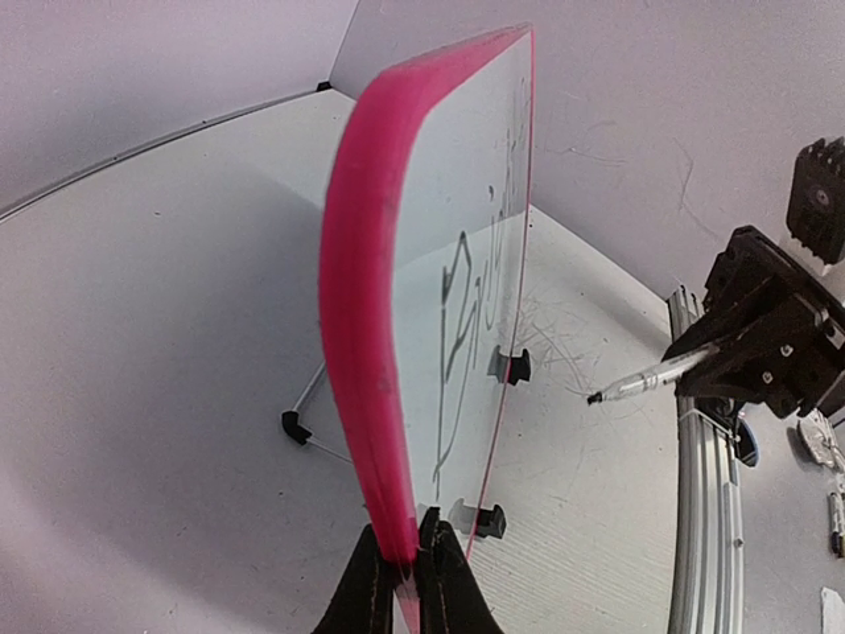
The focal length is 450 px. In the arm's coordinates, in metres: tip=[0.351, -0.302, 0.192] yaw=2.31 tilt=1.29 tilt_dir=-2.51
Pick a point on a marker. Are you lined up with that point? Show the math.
Marker: at (647, 381)
Spot straight below the gripper: (294, 620)
Gap right in the picture ≈ 0.102 m
Gap up in the picture ≈ 0.068 m
Picture right, in the arm's axes = (cos(yaw), sin(yaw)) = (cos(2.31), sin(2.31)) = (-0.674, 0.739)
Picture up, in the arm's axes = (-sin(yaw), cos(yaw)) = (-0.739, -0.674)
Move = gap right × picture right + gap up × picture up = 0.102 × (-0.674, 0.739) + 0.068 × (-0.739, -0.674) = (-0.119, 0.030) m
Target = tip + move = (0.351, -0.302) + (-0.119, 0.030) = (0.232, -0.272) m
Length of the move = √((-0.119)² + 0.030²) = 0.123 m
Lined up (within 0.02 m)? 0.123 ≥ 0.02, so no
